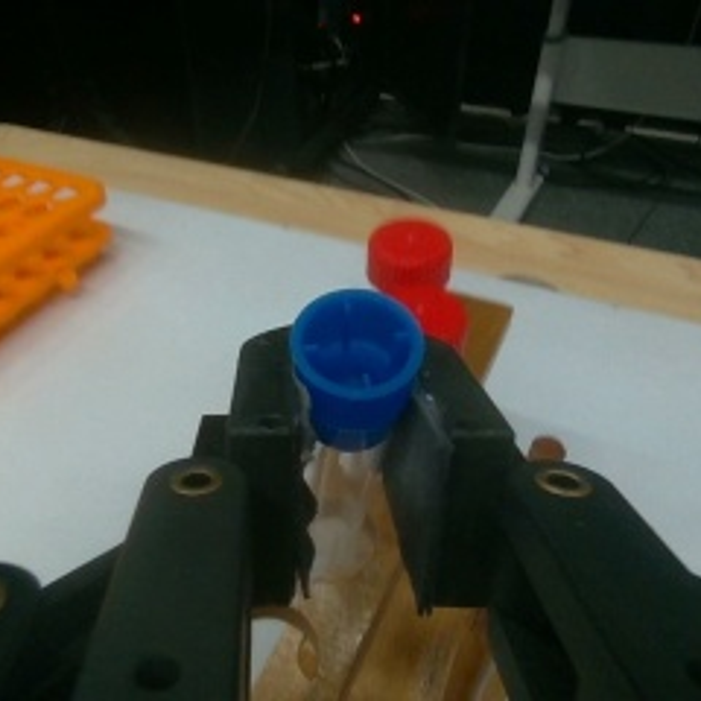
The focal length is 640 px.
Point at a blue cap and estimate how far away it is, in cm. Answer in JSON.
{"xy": [354, 337], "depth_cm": 9.2}
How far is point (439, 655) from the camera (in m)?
0.19
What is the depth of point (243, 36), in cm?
140.9
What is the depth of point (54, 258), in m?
0.36
